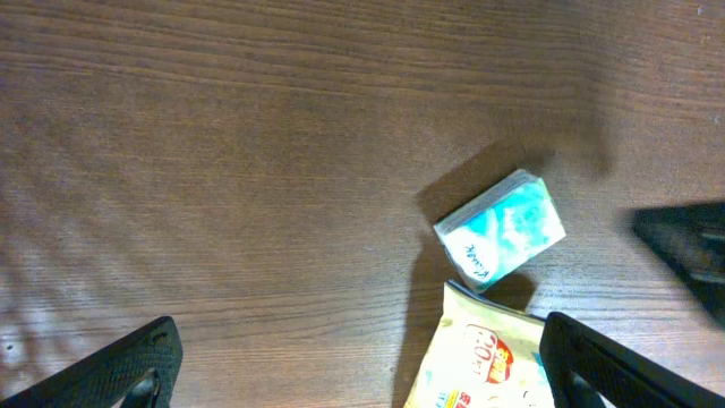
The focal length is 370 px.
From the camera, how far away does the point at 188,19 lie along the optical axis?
205mm

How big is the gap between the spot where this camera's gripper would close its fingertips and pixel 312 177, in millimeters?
155

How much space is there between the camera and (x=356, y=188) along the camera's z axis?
245 mm

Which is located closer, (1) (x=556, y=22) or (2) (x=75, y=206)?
(2) (x=75, y=206)

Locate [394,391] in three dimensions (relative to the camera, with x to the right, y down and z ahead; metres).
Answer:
(0.024, 0.146, 0.287)

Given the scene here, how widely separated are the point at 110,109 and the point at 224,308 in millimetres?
140

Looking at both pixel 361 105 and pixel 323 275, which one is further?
pixel 323 275

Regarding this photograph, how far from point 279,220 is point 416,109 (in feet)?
0.377

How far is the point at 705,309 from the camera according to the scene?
18.2 cm

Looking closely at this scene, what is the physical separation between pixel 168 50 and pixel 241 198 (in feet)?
0.308

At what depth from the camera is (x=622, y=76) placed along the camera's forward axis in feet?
0.853

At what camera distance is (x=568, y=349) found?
8.3cm

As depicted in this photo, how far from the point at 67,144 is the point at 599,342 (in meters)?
0.264

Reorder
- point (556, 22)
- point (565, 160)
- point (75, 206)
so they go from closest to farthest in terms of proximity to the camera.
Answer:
1. point (75, 206)
2. point (556, 22)
3. point (565, 160)

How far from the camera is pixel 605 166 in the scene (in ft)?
0.900

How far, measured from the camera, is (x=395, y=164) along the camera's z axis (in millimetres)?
246

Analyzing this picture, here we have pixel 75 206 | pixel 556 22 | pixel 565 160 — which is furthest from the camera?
pixel 565 160

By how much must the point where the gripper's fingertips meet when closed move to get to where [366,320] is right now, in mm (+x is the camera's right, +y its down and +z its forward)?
(3, 50, 173)

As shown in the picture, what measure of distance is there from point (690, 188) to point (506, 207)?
18.2cm

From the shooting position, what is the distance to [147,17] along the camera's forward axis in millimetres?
201

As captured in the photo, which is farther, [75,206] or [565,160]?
[565,160]

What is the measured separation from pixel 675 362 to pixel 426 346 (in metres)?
0.247

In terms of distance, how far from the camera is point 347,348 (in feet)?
0.890

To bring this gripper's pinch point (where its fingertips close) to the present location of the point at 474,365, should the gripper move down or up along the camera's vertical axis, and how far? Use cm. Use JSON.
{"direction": "down", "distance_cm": 7.3}

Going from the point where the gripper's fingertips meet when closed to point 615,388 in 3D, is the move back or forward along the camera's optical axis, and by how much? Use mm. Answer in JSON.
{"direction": "back", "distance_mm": 27}

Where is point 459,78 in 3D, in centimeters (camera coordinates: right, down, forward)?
(6.3, -8.3, 24.0)

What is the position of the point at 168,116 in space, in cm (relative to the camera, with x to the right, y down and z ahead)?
(-11.5, -5.2, 21.4)
